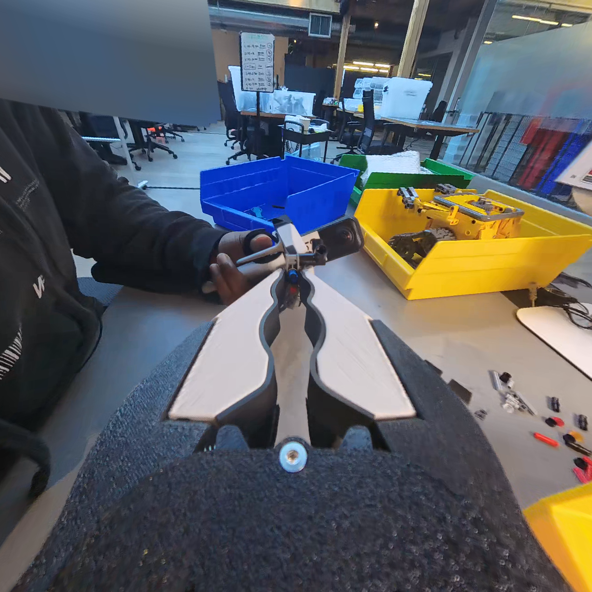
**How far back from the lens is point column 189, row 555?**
~0.039m

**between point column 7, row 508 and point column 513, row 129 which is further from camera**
point column 513, row 129

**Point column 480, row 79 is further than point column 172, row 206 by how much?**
~2.059m

